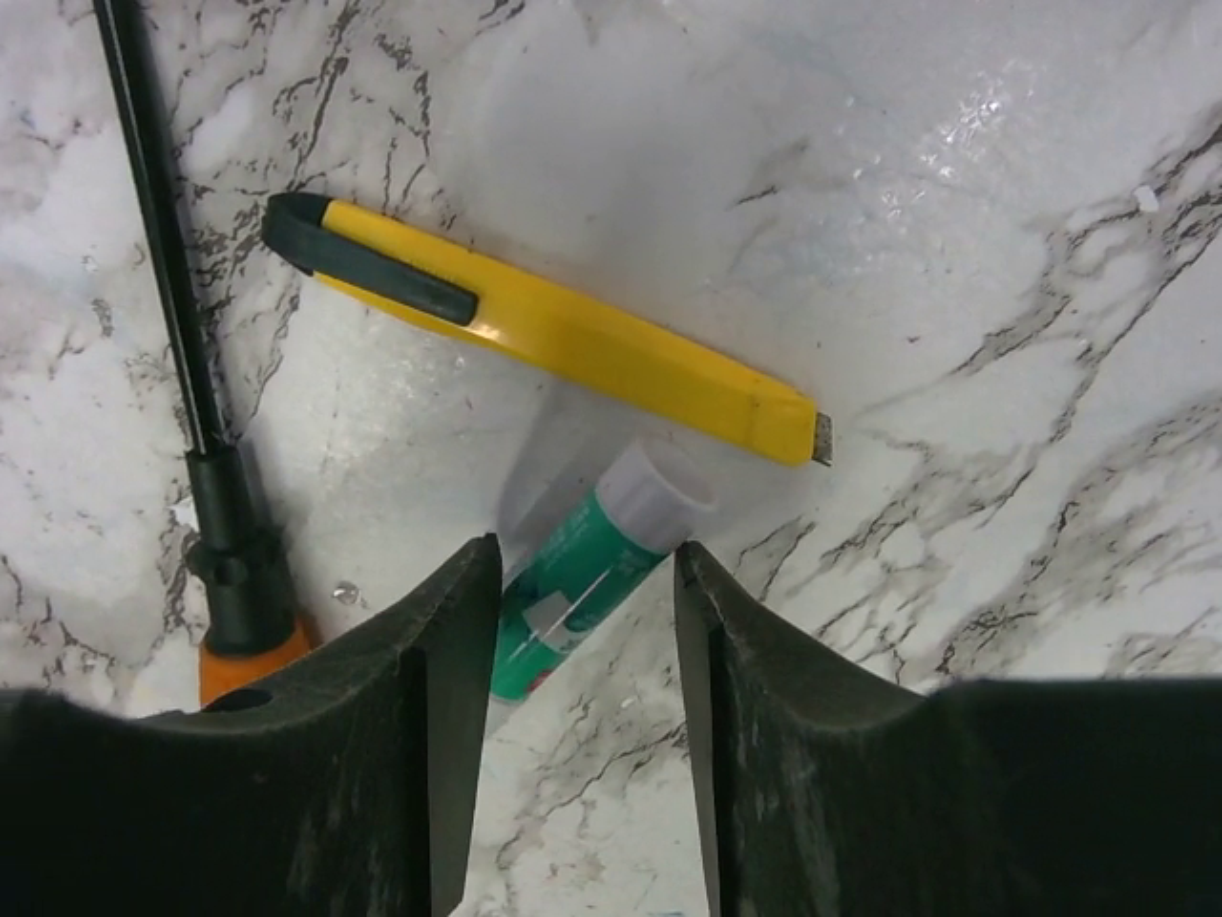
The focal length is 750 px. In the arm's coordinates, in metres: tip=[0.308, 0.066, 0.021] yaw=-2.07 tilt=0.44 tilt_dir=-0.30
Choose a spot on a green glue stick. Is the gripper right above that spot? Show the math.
Green glue stick: at (652, 497)
Where the gripper would land: (587, 562)
Offset right in the picture ≈ 0.014 m
Offset up in the picture ≈ 0.019 m
Picture right, in the arm's axes = (cos(yaw), sin(yaw)) = (cos(-2.07), sin(-2.07)) = (-0.479, -0.878)
Picture up, in the arm's axes = (-sin(yaw), cos(yaw)) = (0.878, -0.479)
Move = offset right · picture right + offset up · picture up = 0.014 · (-0.479, -0.878) + 0.019 · (0.878, -0.479) = (0.010, -0.021) m
Target = tip + move = (0.308, 0.066) + (0.010, -0.021) = (0.318, 0.045) m
Distance to move = √(0.010² + (-0.021)²) = 0.023 m
Lined up (within 0.02 m)? 0.023 ≥ 0.02, so no
